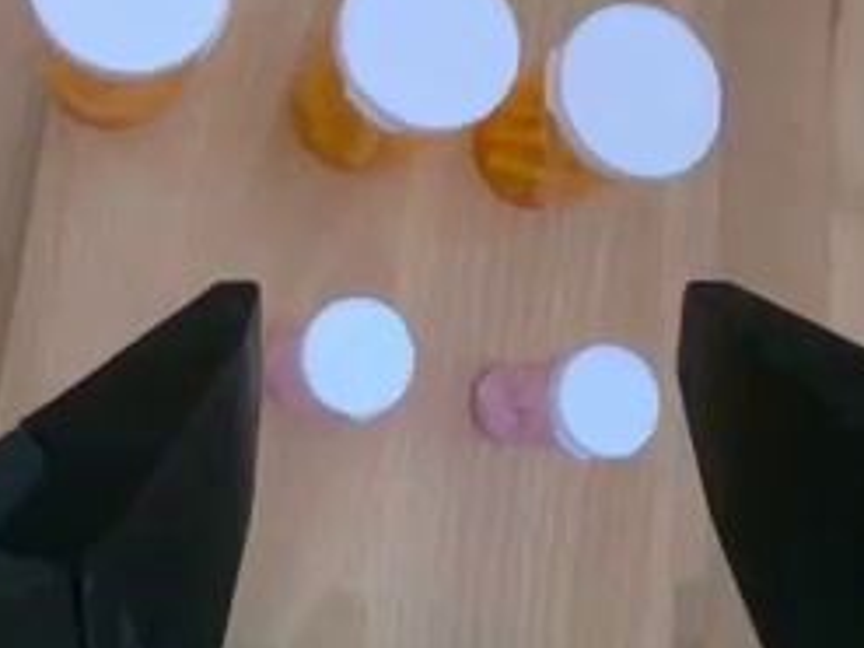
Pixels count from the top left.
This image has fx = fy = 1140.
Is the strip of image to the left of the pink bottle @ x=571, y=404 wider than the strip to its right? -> Yes
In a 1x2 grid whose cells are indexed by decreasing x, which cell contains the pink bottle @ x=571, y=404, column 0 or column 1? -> Column 0
